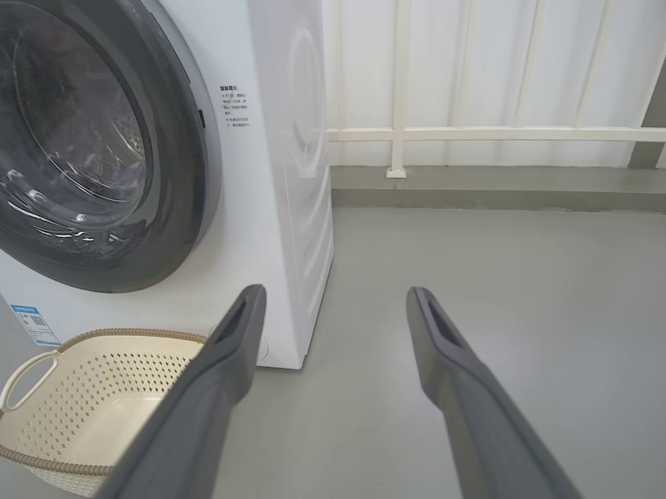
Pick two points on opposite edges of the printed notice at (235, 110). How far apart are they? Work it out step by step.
True span ≈ 4.5 cm
Endpoints: (232, 85), (238, 126)
Span in pixels = √((238 − 232)² + (126 − 85)²) = 41 px
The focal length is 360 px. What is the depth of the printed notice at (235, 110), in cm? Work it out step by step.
Depth = focal length × true span / span in pixels = 360 × 4.5 / 41 = 39.5 cm
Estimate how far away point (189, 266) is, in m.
0.542
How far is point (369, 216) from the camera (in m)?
1.232
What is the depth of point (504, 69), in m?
1.101
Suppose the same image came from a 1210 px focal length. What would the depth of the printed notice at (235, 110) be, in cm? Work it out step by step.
Depth = focal length × true span / span in pixels = 1210 × 4.5 / 41 = 132.8 cm
